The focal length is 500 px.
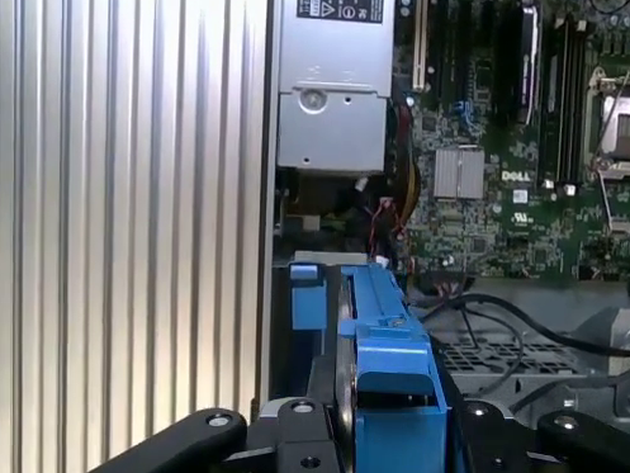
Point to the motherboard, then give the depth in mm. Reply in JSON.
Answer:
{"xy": [569, 108], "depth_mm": 429}

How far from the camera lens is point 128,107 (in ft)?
1.485

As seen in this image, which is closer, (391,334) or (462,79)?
(391,334)

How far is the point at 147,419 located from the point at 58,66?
32.8 centimetres

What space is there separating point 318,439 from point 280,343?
0.708 feet

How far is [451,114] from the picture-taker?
432 millimetres

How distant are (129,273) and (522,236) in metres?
0.358

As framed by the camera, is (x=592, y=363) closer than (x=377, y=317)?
No

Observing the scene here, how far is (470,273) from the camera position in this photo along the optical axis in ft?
1.461

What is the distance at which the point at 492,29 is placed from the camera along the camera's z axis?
16.83 inches

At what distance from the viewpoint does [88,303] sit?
46.6cm

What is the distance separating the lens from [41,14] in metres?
0.448

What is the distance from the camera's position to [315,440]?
0.101m

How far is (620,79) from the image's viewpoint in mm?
426

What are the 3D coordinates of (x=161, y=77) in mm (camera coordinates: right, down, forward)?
(-137, -142, 453)

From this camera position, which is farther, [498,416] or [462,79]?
[462,79]

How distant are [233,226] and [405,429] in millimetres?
364

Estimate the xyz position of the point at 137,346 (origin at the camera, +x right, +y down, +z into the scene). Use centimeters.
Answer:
(-16.1, 10.1, 46.6)
